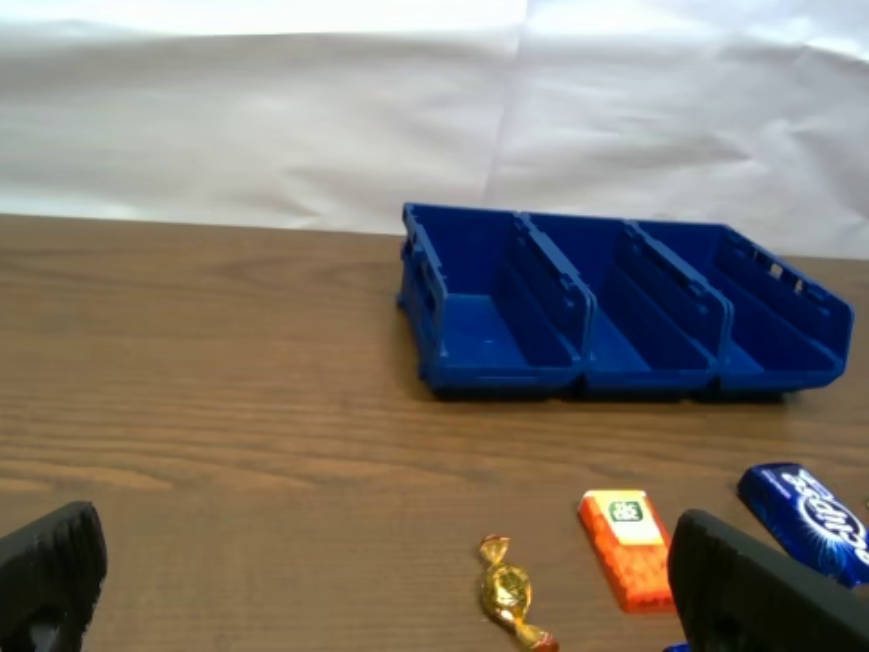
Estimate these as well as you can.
Moving the gold candy at (506,587) horizontally to reach the blue-wrapped candy bar at (811,524): right or left? right
In which vertical direction, as seen in the image, should the gripper move to get farther from the gold candy at (506,587)? up
